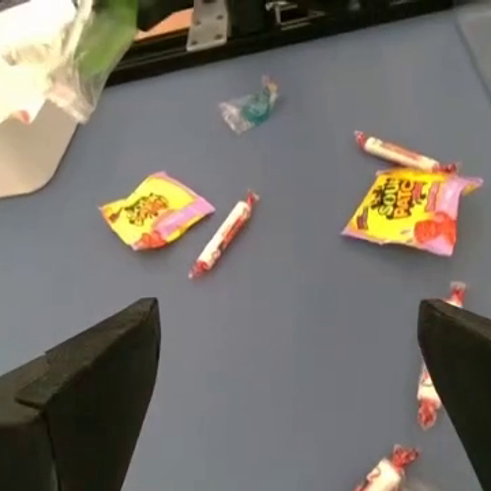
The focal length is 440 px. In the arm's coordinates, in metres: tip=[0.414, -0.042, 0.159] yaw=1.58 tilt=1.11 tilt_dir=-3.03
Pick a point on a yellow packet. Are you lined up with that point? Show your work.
Yellow packet: pixel (149, 217)
Where the gripper would land if it went straight down: below the image
Offset right in the image ~ -0.128 m
Offset up in the image ~ 0.213 m
Image right, in the arm's axes = (cos(yaw), sin(yaw)) = (cos(1.58), sin(1.58)) = (-0.009, 1.000)
Image up, in the arm's axes = (-sin(yaw), cos(yaw)) = (-1.000, -0.009)
Move = offset right * image right + offset up * image up = -0.128 * (-0.009, 1.000) + 0.213 * (-1.000, -0.009) = (-0.212, -0.130) m
New position = tip + move = (0.414, -0.042) + (-0.212, -0.130) = (0.202, -0.172) m
Length of the move = sqrt((-0.212)**2 + (-0.130)**2) = 0.249 m
Lined up (within 0.02 m)? 0.249 >= 0.02, so no
